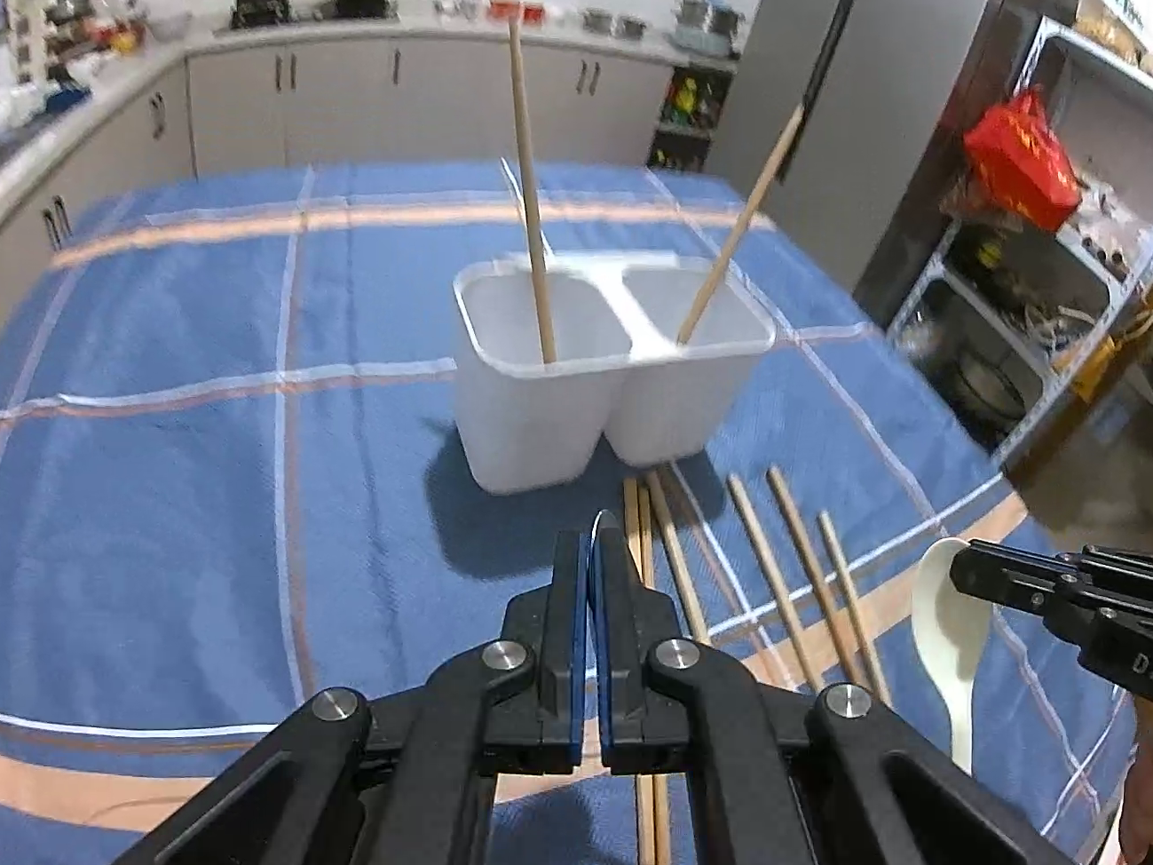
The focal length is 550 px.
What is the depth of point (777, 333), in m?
0.448
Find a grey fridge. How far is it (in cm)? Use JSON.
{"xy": [887, 106], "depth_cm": 120.4}
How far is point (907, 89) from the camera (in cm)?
112.6
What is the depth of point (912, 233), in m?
1.363
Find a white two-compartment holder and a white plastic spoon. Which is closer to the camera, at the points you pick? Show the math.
White two-compartment holder: at (612, 380), depth ≈ 23.3 cm
White plastic spoon: at (949, 628), depth ≈ 16.2 cm
Compare the depths: 16.2 < 23.3
Answer: white plastic spoon
